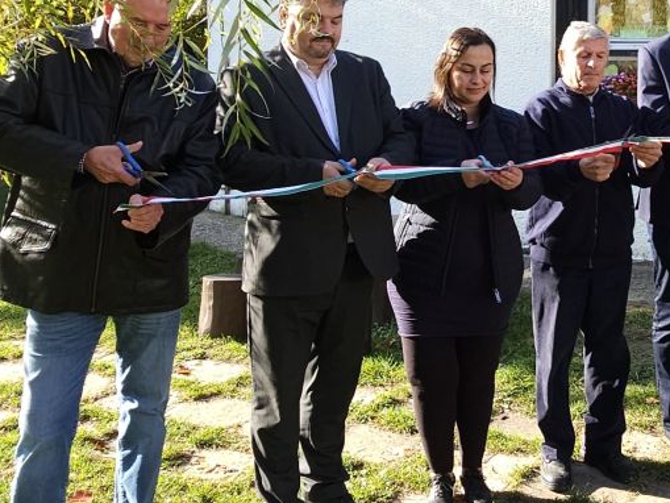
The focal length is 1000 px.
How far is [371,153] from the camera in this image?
13.1 feet

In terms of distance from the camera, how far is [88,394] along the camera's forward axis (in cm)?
598

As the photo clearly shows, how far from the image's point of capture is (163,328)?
3.60 meters

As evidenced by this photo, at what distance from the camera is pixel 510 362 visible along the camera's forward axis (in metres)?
6.17

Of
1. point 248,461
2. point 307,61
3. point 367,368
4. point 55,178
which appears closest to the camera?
point 55,178

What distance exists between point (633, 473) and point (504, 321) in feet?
3.47

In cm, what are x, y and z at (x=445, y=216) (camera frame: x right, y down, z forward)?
(45, -14, 408)

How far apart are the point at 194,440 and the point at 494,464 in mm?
1511

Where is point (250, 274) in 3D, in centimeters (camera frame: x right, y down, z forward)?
(-31, 8, 385)

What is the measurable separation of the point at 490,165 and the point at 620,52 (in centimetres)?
559

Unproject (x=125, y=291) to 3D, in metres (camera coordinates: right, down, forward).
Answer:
(-0.69, 0.13, 3.44)

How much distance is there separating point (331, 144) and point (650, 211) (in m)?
1.73

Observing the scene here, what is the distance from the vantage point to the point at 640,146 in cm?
416

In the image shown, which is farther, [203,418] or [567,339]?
[203,418]

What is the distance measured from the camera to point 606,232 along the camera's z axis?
4318mm

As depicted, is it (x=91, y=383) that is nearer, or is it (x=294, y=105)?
(x=294, y=105)

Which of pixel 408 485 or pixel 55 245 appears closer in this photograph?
pixel 55 245

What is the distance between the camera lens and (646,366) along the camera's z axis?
6.10m

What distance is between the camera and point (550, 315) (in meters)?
4.39

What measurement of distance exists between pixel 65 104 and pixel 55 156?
232 millimetres

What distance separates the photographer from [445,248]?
4.05 meters

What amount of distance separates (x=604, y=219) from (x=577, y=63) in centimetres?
69

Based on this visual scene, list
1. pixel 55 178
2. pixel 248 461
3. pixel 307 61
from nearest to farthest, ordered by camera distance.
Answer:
pixel 55 178 < pixel 307 61 < pixel 248 461
